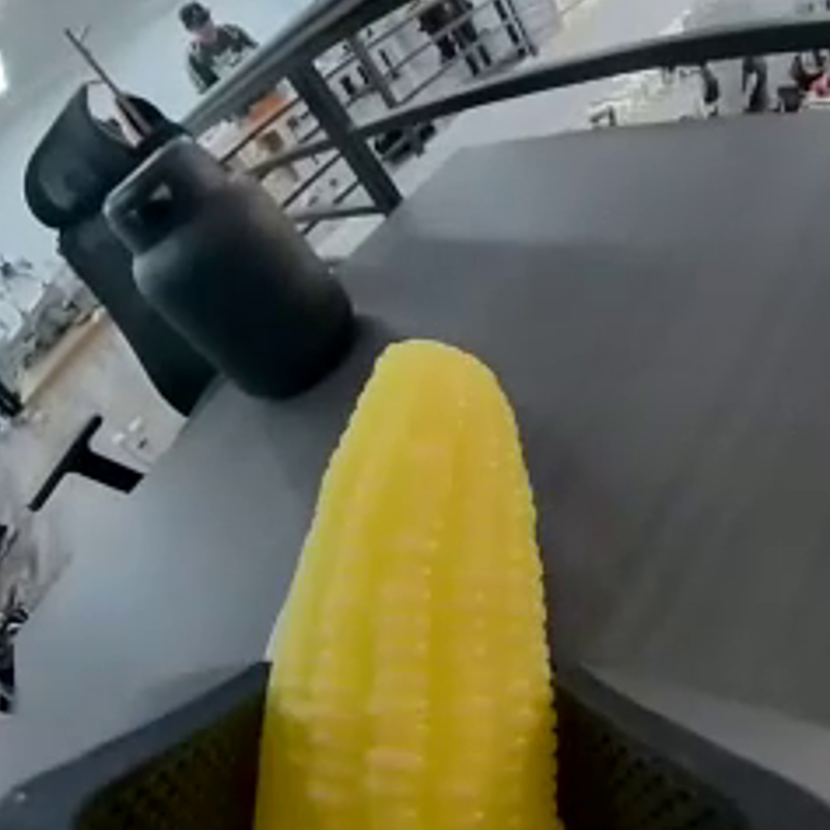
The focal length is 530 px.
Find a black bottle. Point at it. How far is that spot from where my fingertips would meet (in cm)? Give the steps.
Where the fingertips would meet: pixel (388, 674), depth ≈ 10.7 cm
Black bottle: pixel (225, 264), depth ≈ 30.8 cm
Ahead = object depth − fingertip depth = 30.8 − 10.7 = 20.1 cm
Right of the fingertips ≈ -11.3 cm
Down from the fingertips ≈ -15.2 cm
Total distance = √(ahead² + right² + down²) = √(20.1² + (-11.3)² + (-15.2)²) = 27.6 cm
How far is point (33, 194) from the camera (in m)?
0.699
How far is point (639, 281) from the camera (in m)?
0.254
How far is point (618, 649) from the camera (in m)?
0.148
